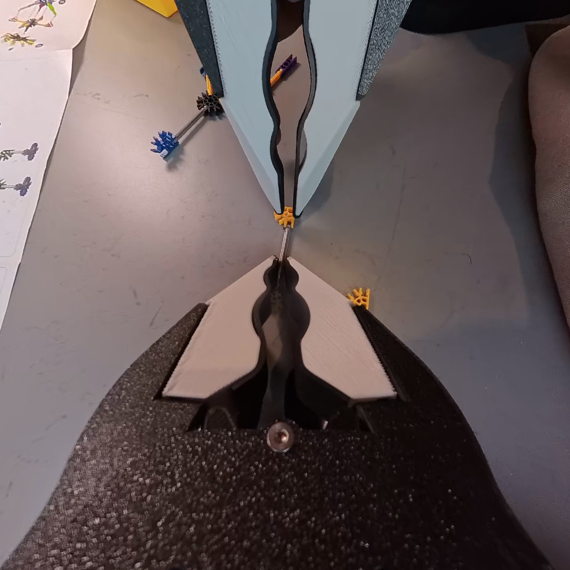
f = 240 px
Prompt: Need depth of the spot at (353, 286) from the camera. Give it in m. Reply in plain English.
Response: Its depth is about 0.150 meters.

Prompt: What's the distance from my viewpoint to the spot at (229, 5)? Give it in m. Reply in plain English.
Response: Close to 0.091 meters.

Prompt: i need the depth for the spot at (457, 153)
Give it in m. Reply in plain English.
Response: 0.173 meters from the camera.

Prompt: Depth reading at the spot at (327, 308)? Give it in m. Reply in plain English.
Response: 0.096 meters from the camera.

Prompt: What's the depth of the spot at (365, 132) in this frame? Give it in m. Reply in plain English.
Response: I'd say 0.180 meters.

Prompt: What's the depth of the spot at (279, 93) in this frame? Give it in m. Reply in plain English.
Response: It's 0.192 meters away.

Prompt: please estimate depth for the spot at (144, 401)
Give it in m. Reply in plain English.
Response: Its depth is about 0.062 meters.

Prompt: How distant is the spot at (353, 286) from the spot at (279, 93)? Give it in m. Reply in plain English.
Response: About 0.167 meters, straight-line.

